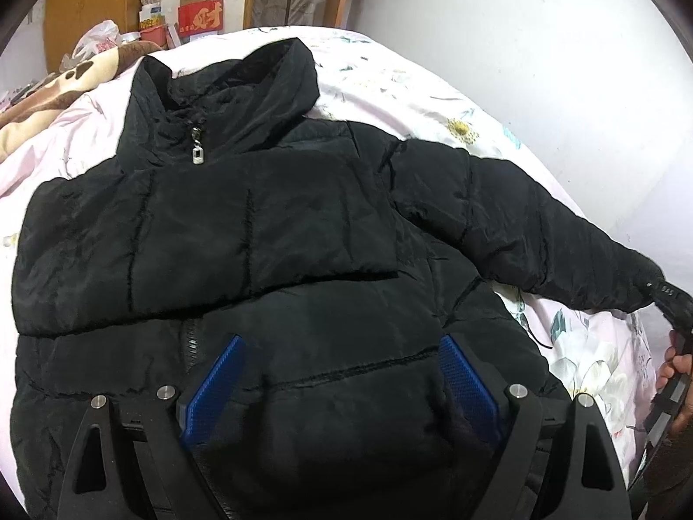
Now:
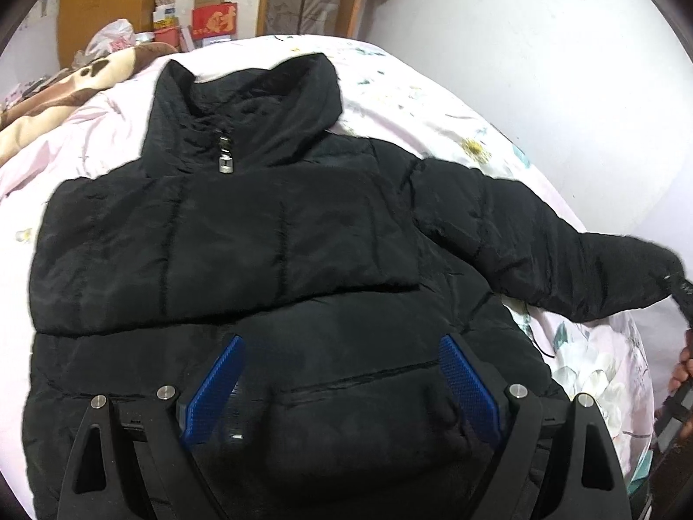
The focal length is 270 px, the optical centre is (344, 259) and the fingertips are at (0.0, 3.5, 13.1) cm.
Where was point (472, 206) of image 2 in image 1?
[457, 187]
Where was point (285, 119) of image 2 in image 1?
[258, 106]
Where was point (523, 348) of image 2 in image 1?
[518, 340]
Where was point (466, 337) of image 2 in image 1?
[457, 330]
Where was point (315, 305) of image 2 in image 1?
[283, 296]
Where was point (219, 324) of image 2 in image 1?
[184, 319]
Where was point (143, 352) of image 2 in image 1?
[116, 350]
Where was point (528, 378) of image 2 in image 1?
[525, 374]
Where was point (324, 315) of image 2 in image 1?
[292, 306]
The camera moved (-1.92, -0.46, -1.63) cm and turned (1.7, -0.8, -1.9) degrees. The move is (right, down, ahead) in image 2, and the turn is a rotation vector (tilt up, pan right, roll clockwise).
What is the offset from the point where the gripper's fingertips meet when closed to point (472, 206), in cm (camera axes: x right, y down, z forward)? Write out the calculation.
Match in image 1: (457, 187)
Lens distortion: small
With the camera's turn undone = (457, 187) rotated by (-1.7, 0.8, 1.9) degrees = (463, 199)
Shift in x = 463 - 472 = -9 px, too small to triangulate
Estimated depth: about 26.4 cm
Right of the camera: about 13.8 cm
Down from the camera: about -5.8 cm
From the fingertips = (right, down, depth) - fingertips = (13.8, -5.8, 26.4) - (0.0, 3.5, 13.1) = (13.8, -9.3, 13.3) cm
Would closing now pinch that exact spot? no
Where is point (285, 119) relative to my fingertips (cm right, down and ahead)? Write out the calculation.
Match in image 1: (258, 106)
Lens distortion: too large to triangulate
Estimated depth: about 28.7 cm
Right of the camera: about -7.1 cm
Down from the camera: about -16.9 cm
From the fingertips = (right, down, depth) - fingertips = (-7.1, -16.9, 28.7) - (0.0, 3.5, 13.1) = (-7.1, -20.4, 15.6) cm
Would closing now pinch that exact spot? no
